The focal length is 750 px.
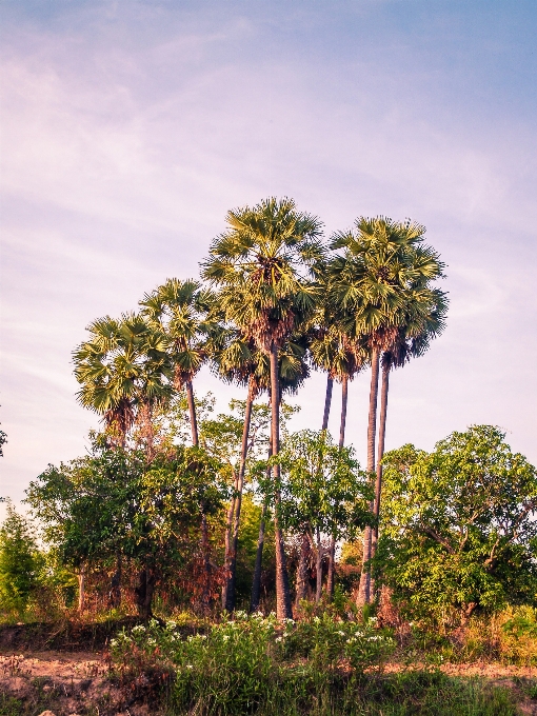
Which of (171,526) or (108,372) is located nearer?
(171,526)

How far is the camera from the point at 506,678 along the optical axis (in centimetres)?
1501

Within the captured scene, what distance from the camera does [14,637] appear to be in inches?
811

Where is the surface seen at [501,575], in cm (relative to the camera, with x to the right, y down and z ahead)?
(693, 646, 2216)

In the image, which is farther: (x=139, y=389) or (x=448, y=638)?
(x=139, y=389)

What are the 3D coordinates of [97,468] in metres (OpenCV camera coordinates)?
(-5.59, 3.59, 24.36)

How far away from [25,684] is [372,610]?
13056 millimetres

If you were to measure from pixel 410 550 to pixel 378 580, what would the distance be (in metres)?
2.08

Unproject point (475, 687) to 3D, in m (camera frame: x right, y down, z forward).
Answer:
(3.73, 5.93, 13.43)

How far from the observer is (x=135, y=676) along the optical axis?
40.4ft

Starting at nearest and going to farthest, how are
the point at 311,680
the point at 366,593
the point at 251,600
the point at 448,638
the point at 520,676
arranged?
the point at 311,680
the point at 520,676
the point at 448,638
the point at 366,593
the point at 251,600

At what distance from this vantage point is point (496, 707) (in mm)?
12969

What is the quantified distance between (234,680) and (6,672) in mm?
3958

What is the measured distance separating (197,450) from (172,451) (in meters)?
1.07

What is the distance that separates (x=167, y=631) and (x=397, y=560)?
36.5 ft

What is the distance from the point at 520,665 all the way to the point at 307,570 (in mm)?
14732

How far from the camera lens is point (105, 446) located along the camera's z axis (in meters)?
26.5

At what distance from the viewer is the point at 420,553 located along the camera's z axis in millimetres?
22469

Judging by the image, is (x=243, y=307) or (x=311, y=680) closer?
(x=311, y=680)

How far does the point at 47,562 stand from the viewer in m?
25.3

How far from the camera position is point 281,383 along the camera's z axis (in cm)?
3891

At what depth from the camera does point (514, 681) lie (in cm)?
1447

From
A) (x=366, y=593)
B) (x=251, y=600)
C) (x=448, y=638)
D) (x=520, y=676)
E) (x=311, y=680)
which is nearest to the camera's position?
(x=311, y=680)
